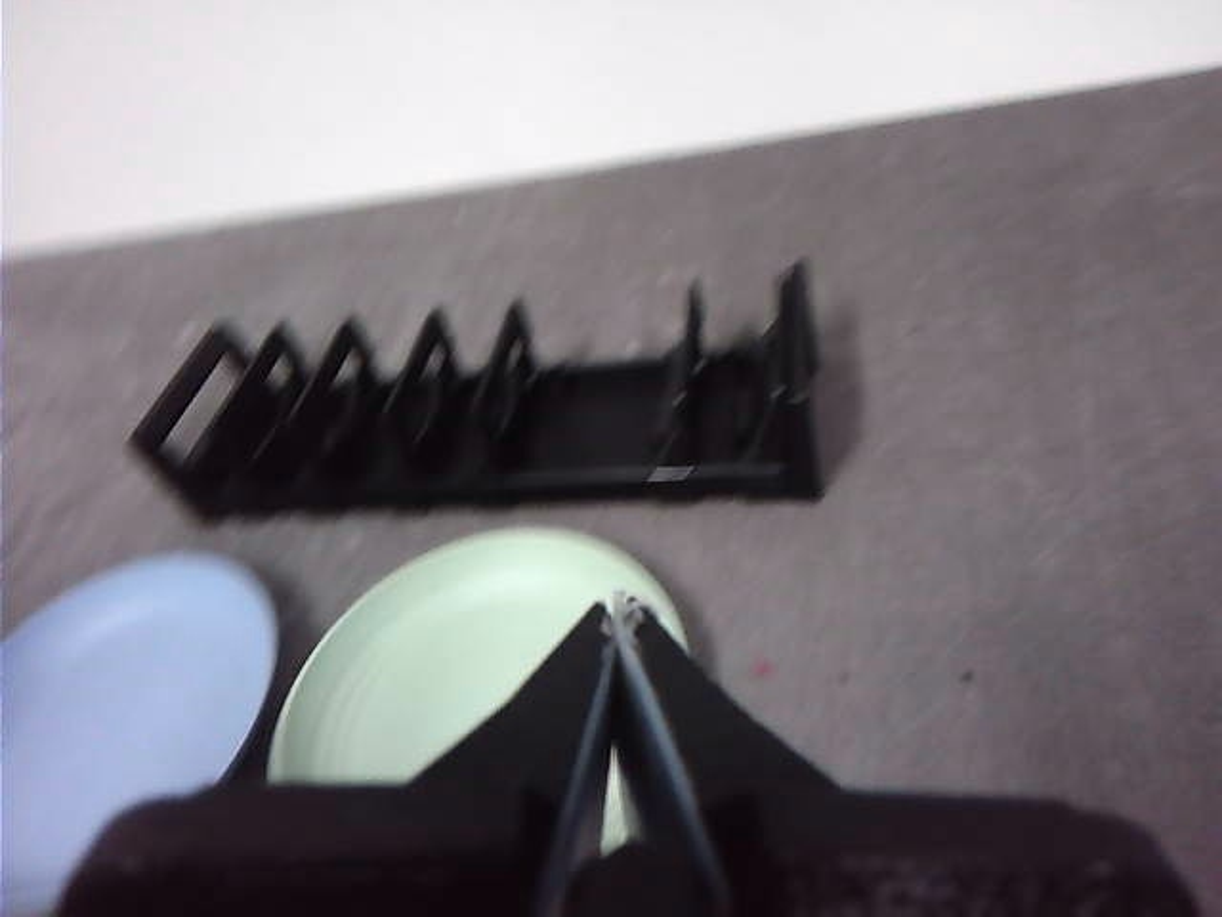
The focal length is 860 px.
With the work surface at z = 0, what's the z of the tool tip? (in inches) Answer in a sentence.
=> I'd estimate 10.0 inches.
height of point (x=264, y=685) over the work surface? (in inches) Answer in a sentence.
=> Its height is 0.6 inches.
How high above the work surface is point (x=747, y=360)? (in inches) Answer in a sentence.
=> Its height is 0.8 inches.
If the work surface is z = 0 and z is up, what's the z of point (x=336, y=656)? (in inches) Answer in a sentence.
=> Its height is 0.0 inches.
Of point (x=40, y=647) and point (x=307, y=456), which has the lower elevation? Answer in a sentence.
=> Point (x=40, y=647) is lower.
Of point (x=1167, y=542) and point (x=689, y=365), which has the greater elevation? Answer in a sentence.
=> It's point (x=689, y=365).
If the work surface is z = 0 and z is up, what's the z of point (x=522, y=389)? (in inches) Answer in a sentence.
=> Its height is 0.7 inches.
